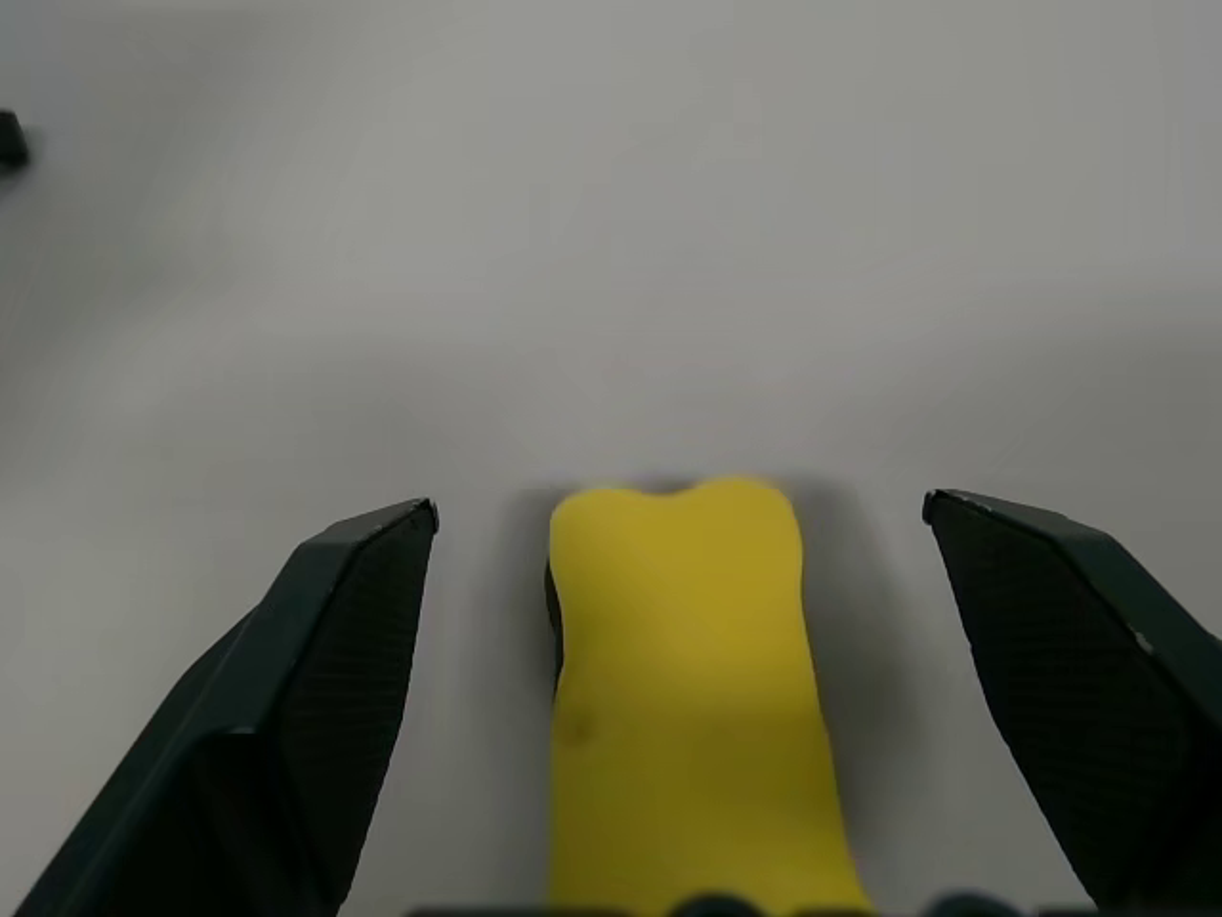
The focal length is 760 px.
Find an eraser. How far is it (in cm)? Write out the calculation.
Pixel: (697, 690)
Edges: (555, 698), (818, 697)
Size in the image = sqrt((818 - 555)**2 + (698 - 697)**2) = 263 px
Actual size ~ 3.4 cm
Distance from the camera = focal length * actual size / size in the image = 760 * 3.4 / 263 = 9.8 cm
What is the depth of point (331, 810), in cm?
6.8
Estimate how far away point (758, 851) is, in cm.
8.6
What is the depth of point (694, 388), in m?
0.135
